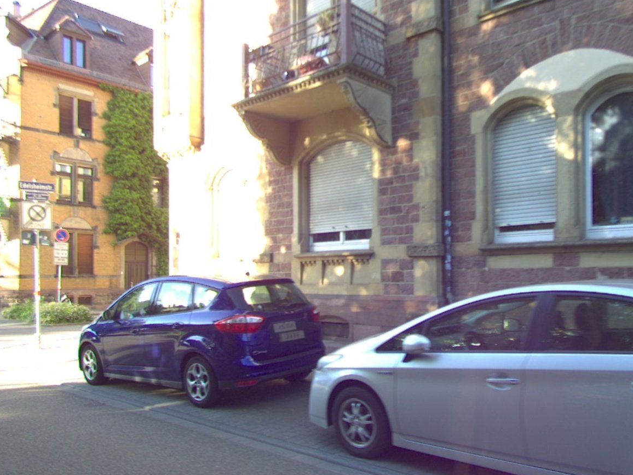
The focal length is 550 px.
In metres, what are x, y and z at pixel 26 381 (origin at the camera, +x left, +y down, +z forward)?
(4.65, 2.27, 9.16)

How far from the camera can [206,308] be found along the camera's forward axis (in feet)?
22.0

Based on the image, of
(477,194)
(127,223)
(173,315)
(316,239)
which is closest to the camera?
(173,315)

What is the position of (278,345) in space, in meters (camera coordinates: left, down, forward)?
(0.45, 1.27, 6.62)

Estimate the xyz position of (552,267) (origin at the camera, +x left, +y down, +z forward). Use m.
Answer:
(-3.24, 0.40, 7.21)

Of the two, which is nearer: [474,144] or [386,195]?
[474,144]

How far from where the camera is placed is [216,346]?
642cm

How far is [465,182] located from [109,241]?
25.1 metres

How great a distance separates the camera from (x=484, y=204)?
8001 millimetres

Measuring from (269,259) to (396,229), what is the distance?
3129 millimetres

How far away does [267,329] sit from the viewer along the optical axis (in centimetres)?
659

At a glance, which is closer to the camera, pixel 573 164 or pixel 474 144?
pixel 573 164

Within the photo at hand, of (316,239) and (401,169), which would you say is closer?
(401,169)

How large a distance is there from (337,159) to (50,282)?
2224 cm

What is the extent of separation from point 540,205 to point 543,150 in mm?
749

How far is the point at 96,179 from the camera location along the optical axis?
29.5 metres

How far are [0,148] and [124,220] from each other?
6103mm

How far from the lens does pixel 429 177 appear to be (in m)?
8.42

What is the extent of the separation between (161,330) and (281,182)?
14.7ft

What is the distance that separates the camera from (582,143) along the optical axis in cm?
710

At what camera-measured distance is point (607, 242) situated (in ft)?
21.8

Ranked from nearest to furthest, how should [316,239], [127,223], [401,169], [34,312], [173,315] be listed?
[173,315] < [401,169] < [316,239] < [34,312] < [127,223]

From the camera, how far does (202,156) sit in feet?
43.5
